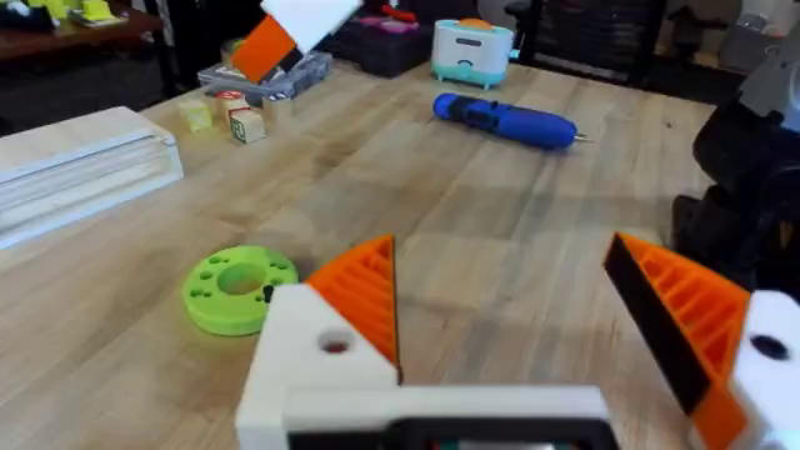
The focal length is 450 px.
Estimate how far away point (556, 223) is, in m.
0.49
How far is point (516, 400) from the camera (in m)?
0.10
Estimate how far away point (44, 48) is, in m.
1.20
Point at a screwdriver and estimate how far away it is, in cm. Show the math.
Location: (540, 129)
Endpoints: (507, 137), (516, 106)
Size in the image = sqrt((516 - 507)^2 + (137 - 106)^2) = 32 px
Physical size: about 4.3 cm
Distance from the camera = focal length * physical size / size in the image = 450 * 4.3 / 32 = 60.5 cm
